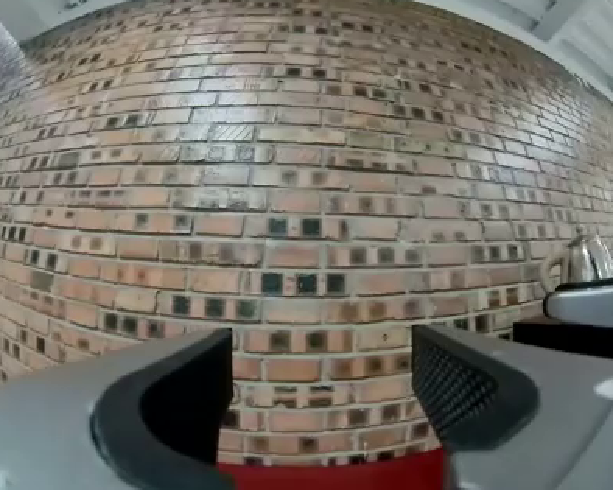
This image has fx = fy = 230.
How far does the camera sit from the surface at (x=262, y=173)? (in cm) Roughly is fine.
58 cm.

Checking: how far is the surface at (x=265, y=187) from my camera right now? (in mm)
574 mm.

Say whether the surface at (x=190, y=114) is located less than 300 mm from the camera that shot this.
No.

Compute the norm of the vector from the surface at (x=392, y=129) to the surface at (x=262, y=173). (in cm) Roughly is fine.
42 cm.

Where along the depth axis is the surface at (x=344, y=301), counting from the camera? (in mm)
533 mm.

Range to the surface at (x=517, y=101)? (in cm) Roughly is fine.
75 cm.

